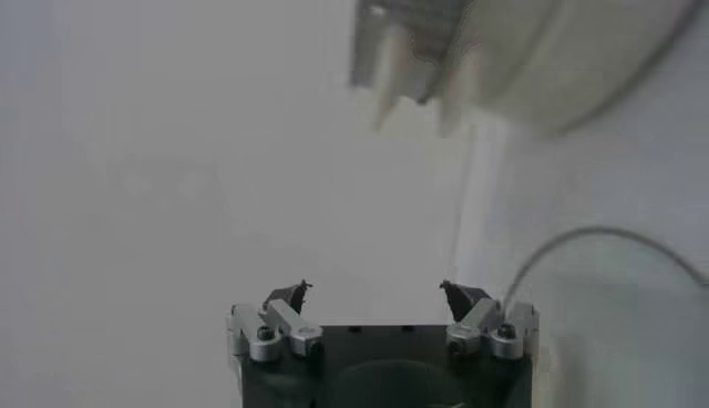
Query: what is distance of point (x=336, y=274) to the camera
(in millimetres) No need to be exact.
Result: 619 millimeters
Query: Is point (x=50, y=212) at less than 1000 millimeters from the camera? (Y/N)
Result: Y
Query: Judging from the image, how far is point (x=434, y=223) from point (x=41, y=162) in millimetres? No need to be exact.
Result: 641 millimeters
Query: distance camera point (x=338, y=174)
(in millimetres) No need to be exact.
Result: 629 millimeters
Query: Order point (x=504, y=173) and point (x=41, y=162) by distance to the camera: which is closest?
Result: point (x=504, y=173)
Query: Estimate the camera's range to point (x=57, y=371). (in millimetres) No need to be exact.
Result: 548 millimeters
Query: Point (x=434, y=223) — depth in millimetres? No need to be exact.
Result: 643 millimeters
